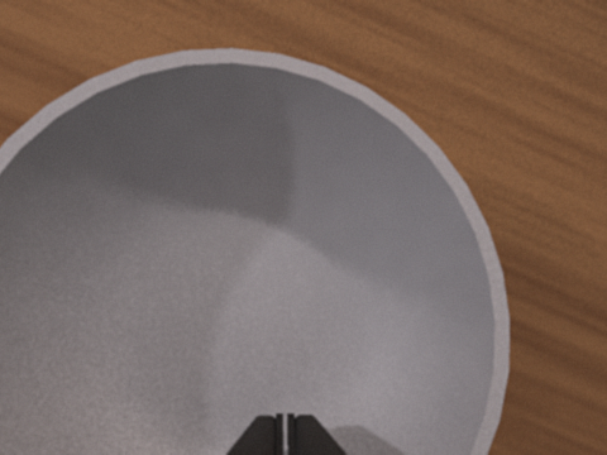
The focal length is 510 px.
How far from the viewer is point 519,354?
131 millimetres

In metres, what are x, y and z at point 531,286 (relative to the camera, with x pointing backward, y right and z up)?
(-0.134, 0.059, -0.015)

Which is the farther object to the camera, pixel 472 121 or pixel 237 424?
pixel 472 121

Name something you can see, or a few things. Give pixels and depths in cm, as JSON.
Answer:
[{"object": "bowl", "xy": [215, 273], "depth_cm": 12.0}]

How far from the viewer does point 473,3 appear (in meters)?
0.142

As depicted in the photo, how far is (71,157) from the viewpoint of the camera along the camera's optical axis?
10.1cm

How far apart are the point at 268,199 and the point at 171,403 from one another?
52mm

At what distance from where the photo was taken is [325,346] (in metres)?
0.121

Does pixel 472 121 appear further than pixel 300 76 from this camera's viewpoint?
Yes

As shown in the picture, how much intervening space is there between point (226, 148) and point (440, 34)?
2.71 inches

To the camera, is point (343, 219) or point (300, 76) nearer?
point (300, 76)

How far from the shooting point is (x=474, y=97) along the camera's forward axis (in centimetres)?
13.9

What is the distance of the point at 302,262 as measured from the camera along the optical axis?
0.403ft

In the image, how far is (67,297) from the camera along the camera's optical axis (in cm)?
11.0

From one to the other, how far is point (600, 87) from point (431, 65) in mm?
48

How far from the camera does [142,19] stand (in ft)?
0.425

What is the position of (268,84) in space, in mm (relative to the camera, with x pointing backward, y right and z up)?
(-104, -7, 29)
